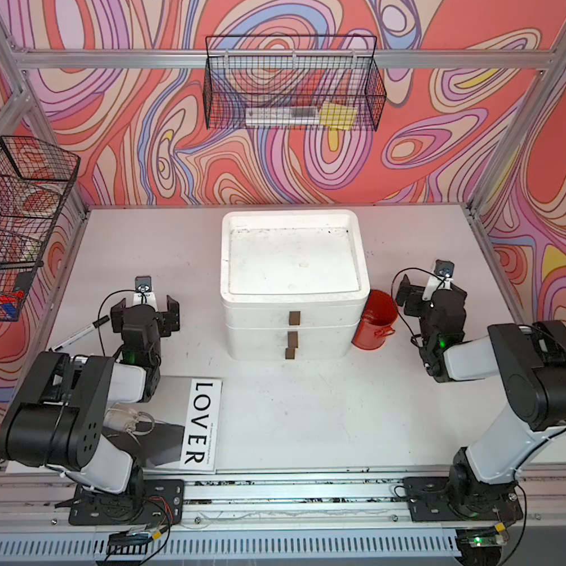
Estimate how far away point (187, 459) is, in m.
0.76
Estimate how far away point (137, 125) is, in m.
1.06
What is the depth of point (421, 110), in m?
1.04
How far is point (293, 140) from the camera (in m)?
1.10
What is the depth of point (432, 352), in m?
0.76
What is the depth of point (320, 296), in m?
0.74
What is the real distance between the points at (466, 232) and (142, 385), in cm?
97.0
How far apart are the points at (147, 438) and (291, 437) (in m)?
0.28
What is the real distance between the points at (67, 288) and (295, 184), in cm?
68.3
